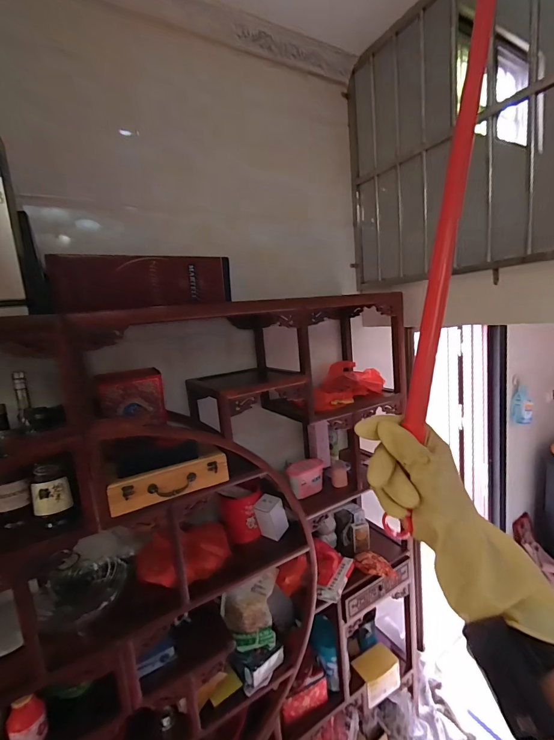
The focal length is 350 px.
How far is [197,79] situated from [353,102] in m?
0.649

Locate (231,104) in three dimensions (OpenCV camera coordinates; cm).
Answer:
(-19.4, -113.4, 149.6)

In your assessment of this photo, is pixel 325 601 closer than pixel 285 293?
Yes

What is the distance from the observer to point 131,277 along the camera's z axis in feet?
3.162

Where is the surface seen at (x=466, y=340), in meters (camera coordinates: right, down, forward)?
(1.317, -0.207, 2.432)

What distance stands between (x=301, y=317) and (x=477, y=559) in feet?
2.714

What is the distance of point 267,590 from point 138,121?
1830 mm

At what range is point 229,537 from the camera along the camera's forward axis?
1165mm

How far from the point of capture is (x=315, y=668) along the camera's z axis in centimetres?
129.4

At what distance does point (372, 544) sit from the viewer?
1409 millimetres

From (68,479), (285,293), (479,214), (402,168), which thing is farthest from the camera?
(285,293)

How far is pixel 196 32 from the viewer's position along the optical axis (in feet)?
4.297

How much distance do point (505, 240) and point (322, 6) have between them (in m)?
1.819

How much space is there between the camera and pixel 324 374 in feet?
5.034

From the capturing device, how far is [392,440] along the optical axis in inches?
13.97

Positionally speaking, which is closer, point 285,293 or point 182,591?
point 182,591

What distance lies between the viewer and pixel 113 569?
1.011m

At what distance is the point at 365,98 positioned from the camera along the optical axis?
142.5 cm

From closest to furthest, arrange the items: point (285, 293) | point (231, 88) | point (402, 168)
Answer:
point (402, 168) → point (231, 88) → point (285, 293)

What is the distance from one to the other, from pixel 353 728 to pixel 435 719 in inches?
24.63

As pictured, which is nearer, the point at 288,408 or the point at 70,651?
the point at 70,651

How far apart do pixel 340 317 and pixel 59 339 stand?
43.02 inches

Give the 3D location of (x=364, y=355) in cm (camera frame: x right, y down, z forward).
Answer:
(39.1, -6.6, 156.5)
